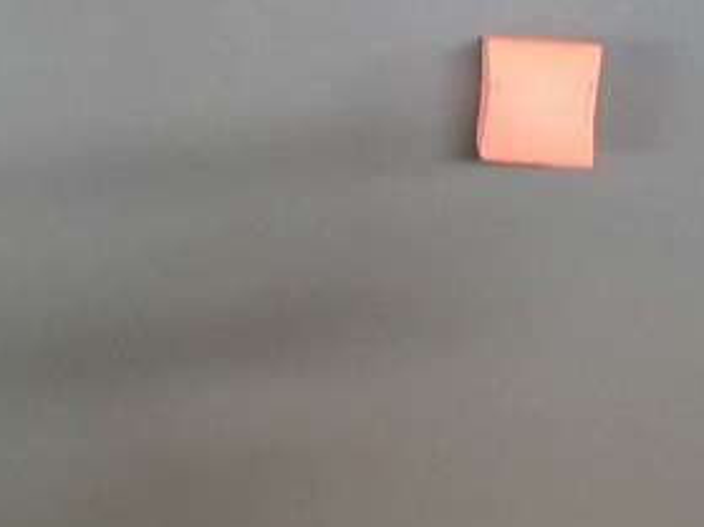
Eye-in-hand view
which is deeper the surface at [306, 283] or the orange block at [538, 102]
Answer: surface at [306, 283]
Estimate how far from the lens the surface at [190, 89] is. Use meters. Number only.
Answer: 0.573
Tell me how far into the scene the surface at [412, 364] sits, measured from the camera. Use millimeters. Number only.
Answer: 605
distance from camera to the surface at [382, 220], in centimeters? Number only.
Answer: 58.2
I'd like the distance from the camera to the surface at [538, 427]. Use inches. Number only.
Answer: 23.9
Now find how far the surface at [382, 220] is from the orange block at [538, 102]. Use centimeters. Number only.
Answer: 12.3
